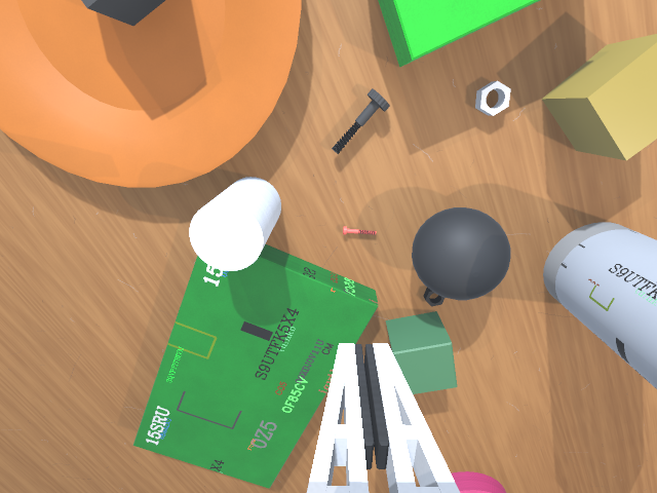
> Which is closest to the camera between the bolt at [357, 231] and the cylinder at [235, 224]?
the cylinder
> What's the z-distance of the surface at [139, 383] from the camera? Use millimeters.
297mm
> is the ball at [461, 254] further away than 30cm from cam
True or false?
false
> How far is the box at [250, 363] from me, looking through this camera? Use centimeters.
26cm
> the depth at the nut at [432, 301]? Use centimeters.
26cm
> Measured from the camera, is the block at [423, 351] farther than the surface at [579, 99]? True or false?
true
